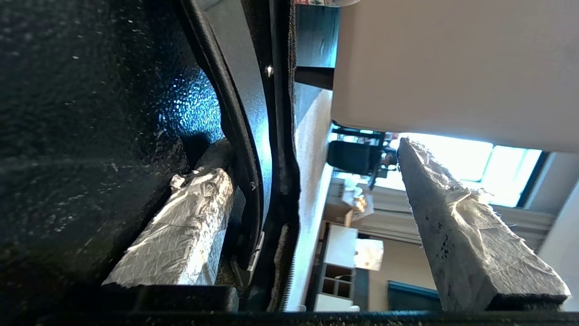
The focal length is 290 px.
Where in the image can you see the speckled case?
(90, 112)

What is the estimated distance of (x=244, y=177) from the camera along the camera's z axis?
145mm
